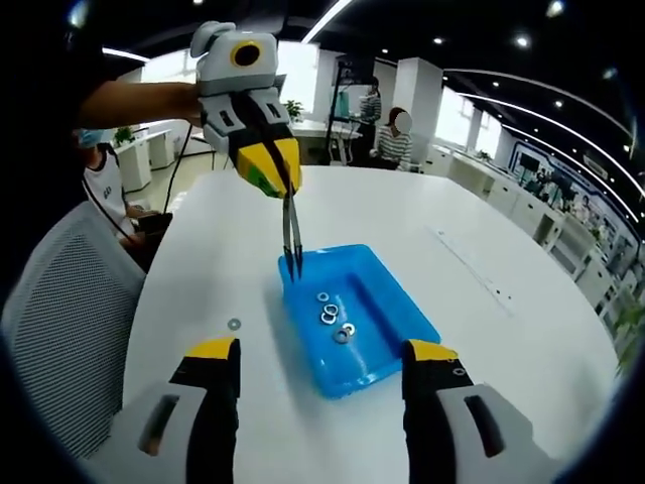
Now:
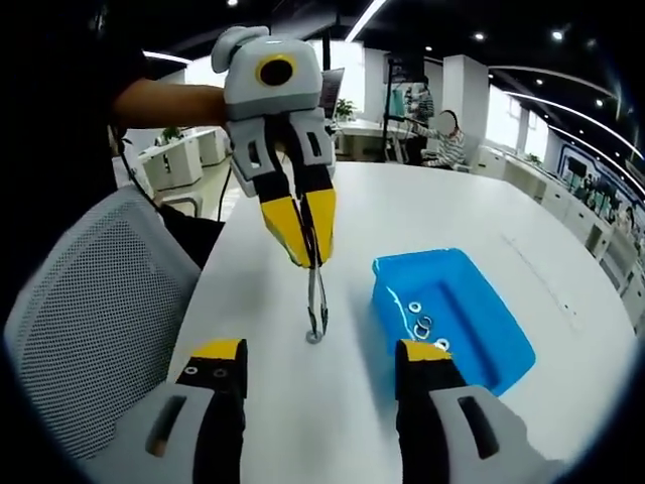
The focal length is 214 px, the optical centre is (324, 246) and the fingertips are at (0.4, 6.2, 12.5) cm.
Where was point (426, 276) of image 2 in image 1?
[333, 270]
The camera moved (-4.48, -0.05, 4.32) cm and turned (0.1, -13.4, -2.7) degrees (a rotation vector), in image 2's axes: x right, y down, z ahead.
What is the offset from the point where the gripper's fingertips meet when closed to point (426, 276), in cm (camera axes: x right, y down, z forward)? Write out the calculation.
Same point in image 1: (333, 270)
Lens distortion: too large to triangulate
Depth ≈ 23.5 cm
Right of the camera ≈ 12.4 cm
Down from the camera ≈ 3.7 cm
Offset = (right, down, depth) − fingertips = (12.4, 3.7, 23.5) − (0.4, 6.2, 12.5) = (12.0, -2.5, 11.0) cm
Between the fingers? no
